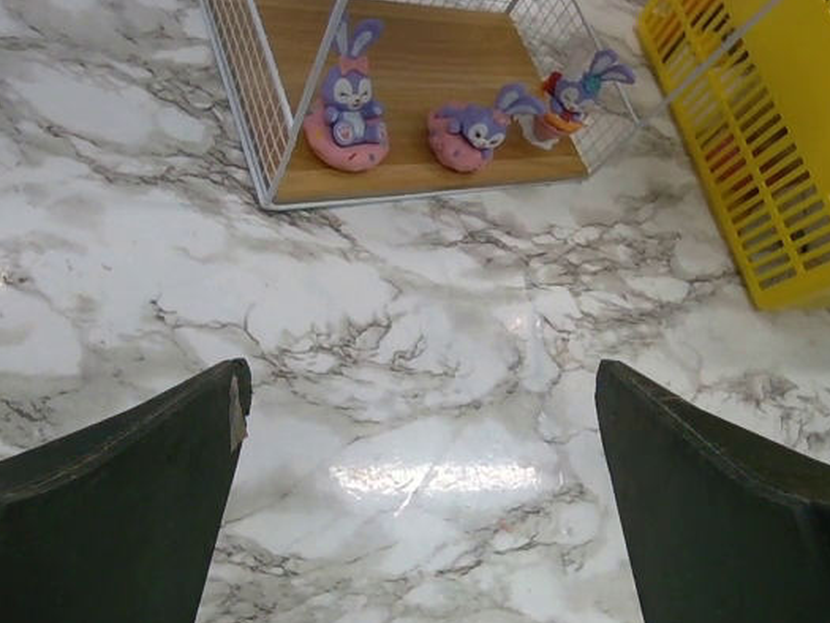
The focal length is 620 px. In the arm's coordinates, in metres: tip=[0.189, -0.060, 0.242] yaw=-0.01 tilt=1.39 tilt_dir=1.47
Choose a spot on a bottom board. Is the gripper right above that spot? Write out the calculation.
Bottom board: pixel (433, 57)
Where the gripper would land: (254, 518)
Offset right in the picture ≈ 0.091 m
Offset up in the picture ≈ 0.377 m
Picture right, in the arm's axes = (cos(yaw), sin(yaw)) = (cos(-0.01), sin(-0.01)) = (1.000, -0.010)
Picture up, in the arm's axes = (-sin(yaw), cos(yaw)) = (0.010, 1.000)
Move = offset right * picture right + offset up * picture up = 0.091 * (1.000, -0.010) + 0.377 * (0.010, 1.000) = (0.095, 0.376) m
Target = tip + move = (0.189, -0.060) + (0.095, 0.376) = (0.284, 0.316) m
Distance to move = sqrt(0.095^2 + 0.376^2) = 0.388 m
Lined up (within 0.02 m)? 0.388 >= 0.02, so no
